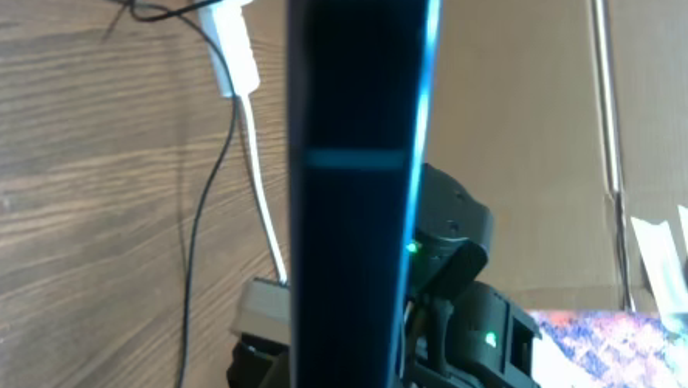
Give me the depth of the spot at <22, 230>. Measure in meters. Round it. roughly 0.38 metres
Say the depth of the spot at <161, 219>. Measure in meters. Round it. roughly 0.52 metres
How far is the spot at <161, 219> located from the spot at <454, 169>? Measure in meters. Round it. roughly 0.63 metres
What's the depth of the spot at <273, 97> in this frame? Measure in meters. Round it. roughly 0.74 metres
